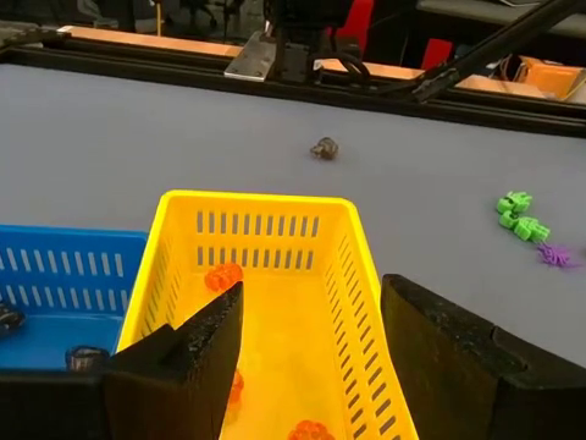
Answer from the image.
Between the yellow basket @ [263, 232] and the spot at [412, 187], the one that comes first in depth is the yellow basket @ [263, 232].
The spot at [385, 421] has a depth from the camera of 6.2in.
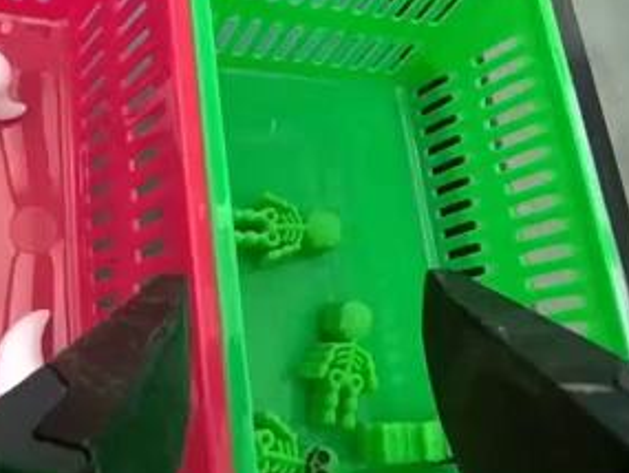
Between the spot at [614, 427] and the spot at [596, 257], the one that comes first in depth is the spot at [614, 427].
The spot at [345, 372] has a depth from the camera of 7.6in.
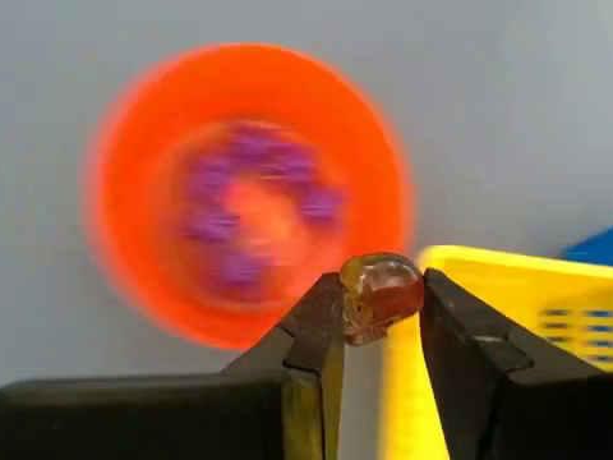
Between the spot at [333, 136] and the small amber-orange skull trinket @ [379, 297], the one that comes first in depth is the small amber-orange skull trinket @ [379, 297].
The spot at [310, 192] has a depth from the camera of 7.9in.
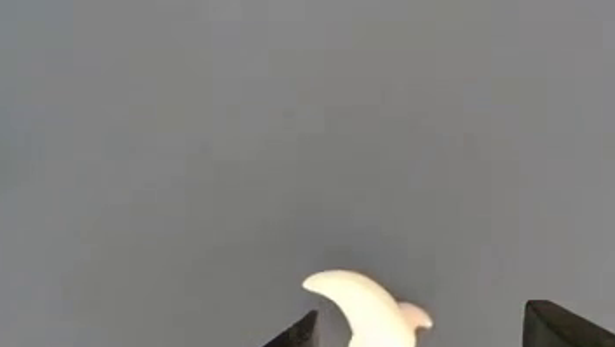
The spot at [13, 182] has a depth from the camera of 5.6in.
